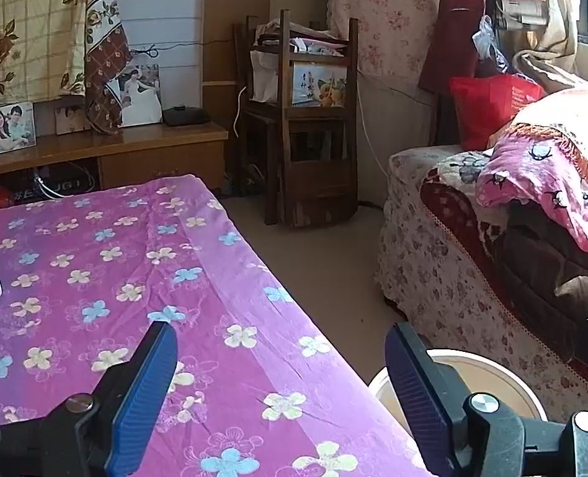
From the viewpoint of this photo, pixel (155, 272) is 50.8 centimetres away.
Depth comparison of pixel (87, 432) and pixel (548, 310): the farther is pixel (548, 310).
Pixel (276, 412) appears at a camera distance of 32.1 centimetres.
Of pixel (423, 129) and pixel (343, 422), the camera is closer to pixel (343, 422).
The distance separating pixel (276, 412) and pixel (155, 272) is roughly 28.1 centimetres.
